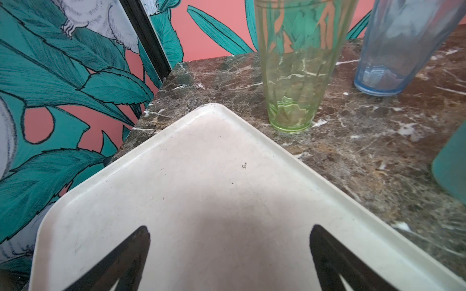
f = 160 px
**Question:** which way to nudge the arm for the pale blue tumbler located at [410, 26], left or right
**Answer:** Right.

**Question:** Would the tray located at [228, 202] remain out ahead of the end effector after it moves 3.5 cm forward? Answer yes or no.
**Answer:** Yes.

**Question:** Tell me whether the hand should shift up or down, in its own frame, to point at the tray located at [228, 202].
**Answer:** Down.

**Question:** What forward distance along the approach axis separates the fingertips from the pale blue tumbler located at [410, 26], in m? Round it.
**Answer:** Around 0.14 m.

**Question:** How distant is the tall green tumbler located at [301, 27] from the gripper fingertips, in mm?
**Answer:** Around 148 mm.

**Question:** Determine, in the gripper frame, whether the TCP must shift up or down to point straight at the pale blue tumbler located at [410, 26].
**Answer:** Up.

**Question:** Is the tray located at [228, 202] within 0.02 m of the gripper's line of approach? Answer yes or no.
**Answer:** No.

